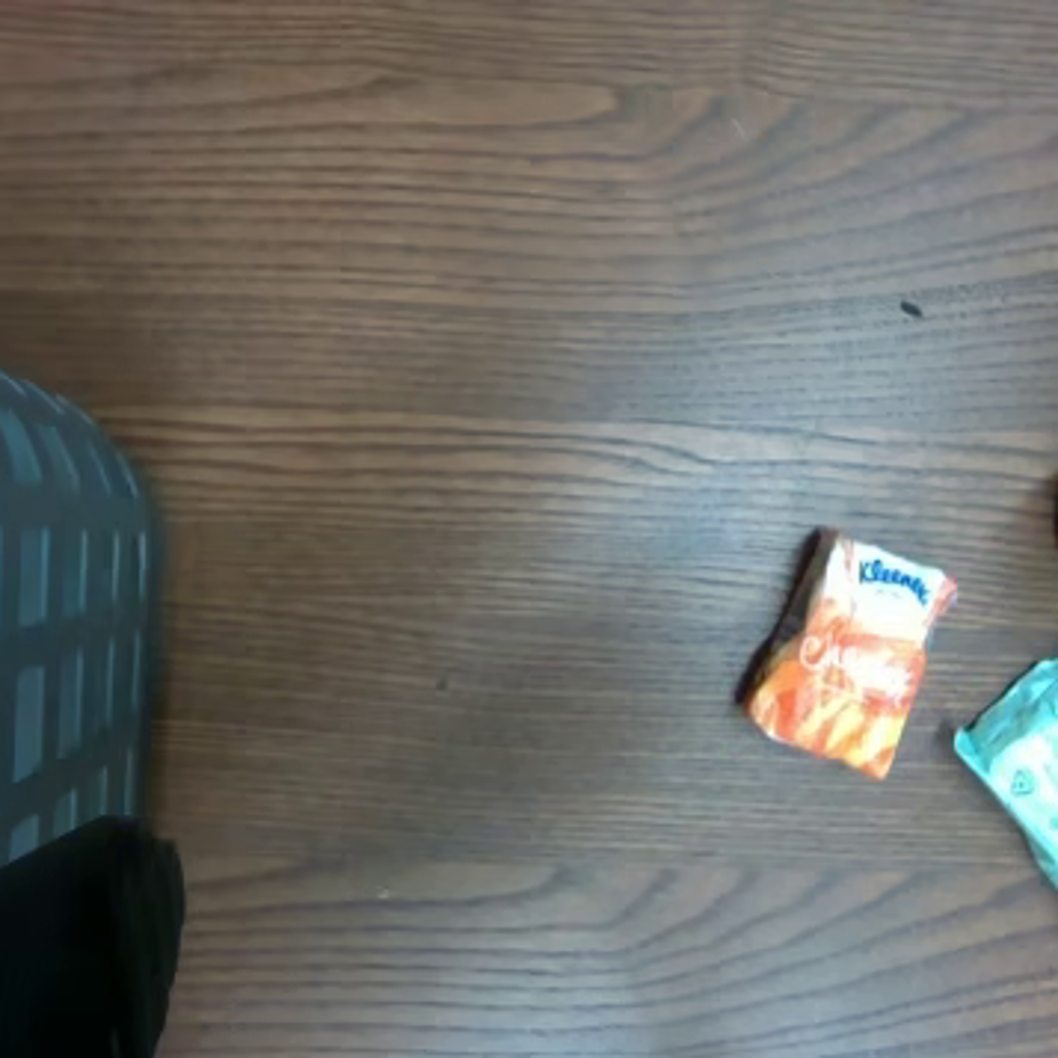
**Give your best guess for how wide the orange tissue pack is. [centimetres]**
Approx. 5.1 cm

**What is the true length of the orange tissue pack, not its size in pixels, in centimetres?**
Approx. 7.2 cm

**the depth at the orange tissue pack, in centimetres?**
Approx. 32.5 cm

